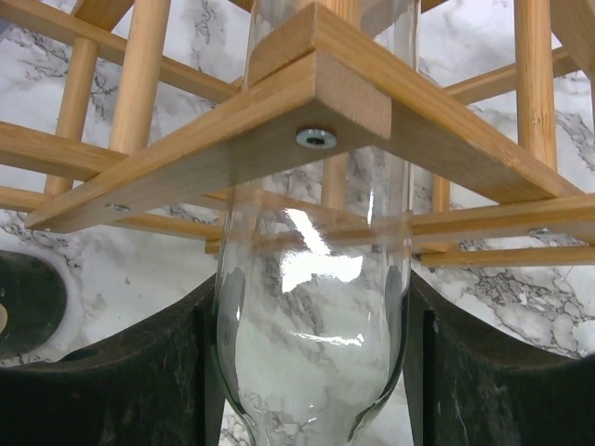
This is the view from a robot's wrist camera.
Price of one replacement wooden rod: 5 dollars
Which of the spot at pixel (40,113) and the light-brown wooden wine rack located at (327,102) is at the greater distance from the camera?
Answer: spot at pixel (40,113)
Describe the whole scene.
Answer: A clear, shiny object is between two black gripper fingers at the bottom of the view. A light-brown wooden rack with round rods and flat bars fills much of the upper part. Beneath it all is a white surface with grey marbling, and a dark rounded object sits at the left edge.
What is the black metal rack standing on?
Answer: The rack is light-brown wood rather than black metal, and it stands on a white and grey marbled surface.
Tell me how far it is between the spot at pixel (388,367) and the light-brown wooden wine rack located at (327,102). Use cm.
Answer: 7.2
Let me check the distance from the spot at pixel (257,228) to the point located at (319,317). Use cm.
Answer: 2.8
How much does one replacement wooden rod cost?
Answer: One replacement wooden rod costs 5 dollars.
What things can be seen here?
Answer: I can see a wooden rack, a clear see-through object, black gripper fingers, a dark rounded object at the left edge and a marbled surface.
